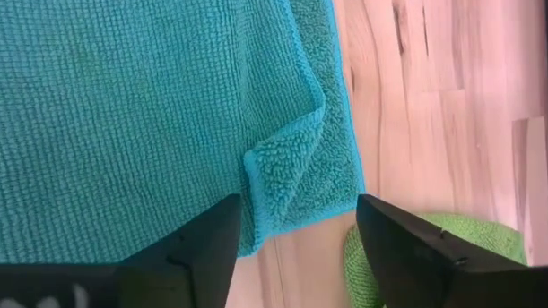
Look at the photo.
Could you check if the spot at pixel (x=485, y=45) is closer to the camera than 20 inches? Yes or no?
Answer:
Yes
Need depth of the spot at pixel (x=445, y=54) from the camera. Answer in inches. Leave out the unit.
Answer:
7.0
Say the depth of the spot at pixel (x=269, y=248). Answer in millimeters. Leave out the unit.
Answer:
133
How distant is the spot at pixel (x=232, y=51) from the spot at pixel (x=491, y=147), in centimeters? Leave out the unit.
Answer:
18.5
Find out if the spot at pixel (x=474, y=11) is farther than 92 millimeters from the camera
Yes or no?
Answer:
Yes
